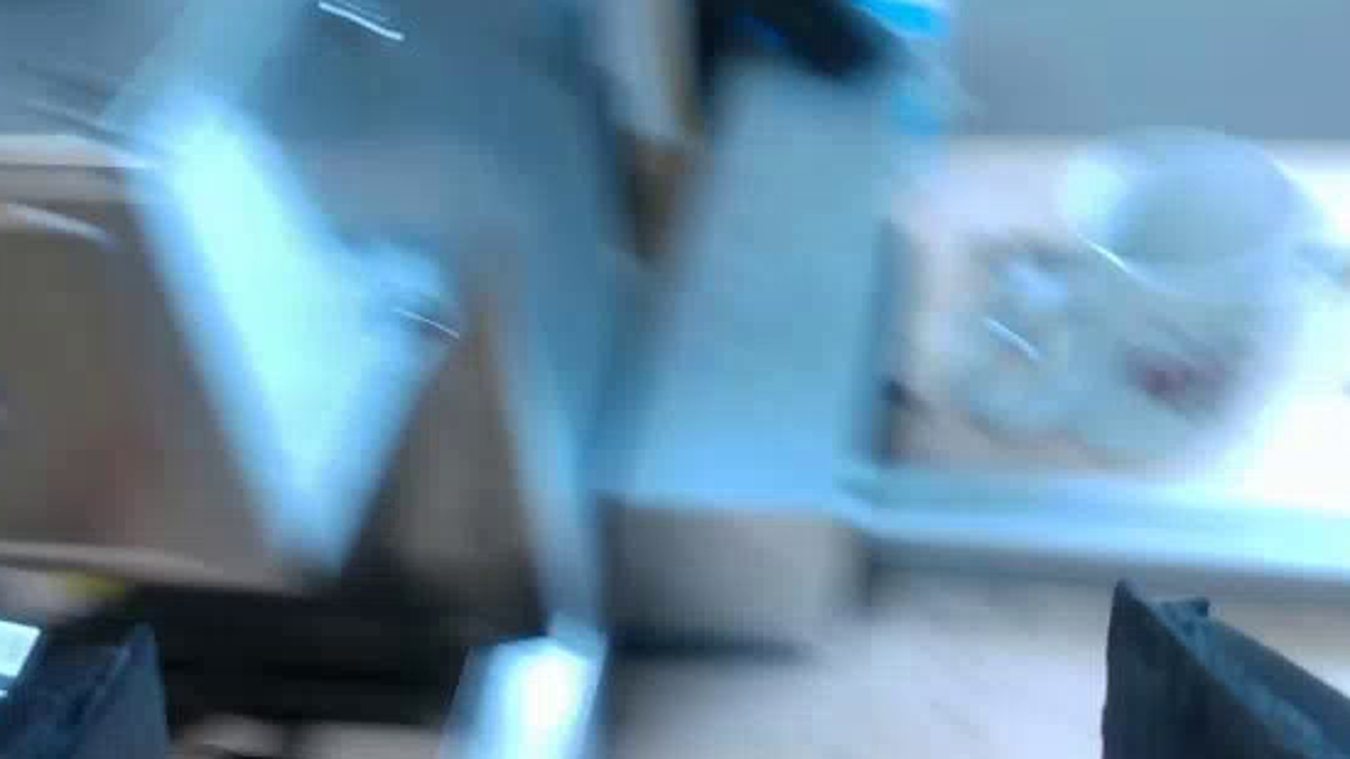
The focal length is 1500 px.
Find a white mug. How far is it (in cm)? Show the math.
Location: (1145, 335)
Opposite edges: (1066, 431), (1247, 145)
Span in the image = sqrt((1247 - 1066)**2 + (431 - 145)**2) = 338 px
Real span ~ 11.7 cm
Depth = focal length * real span / span in the image = 1500 * 11.7 / 338 = 51.9 cm
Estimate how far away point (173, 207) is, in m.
0.21
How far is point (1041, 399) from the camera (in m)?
0.55
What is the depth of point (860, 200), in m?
0.55
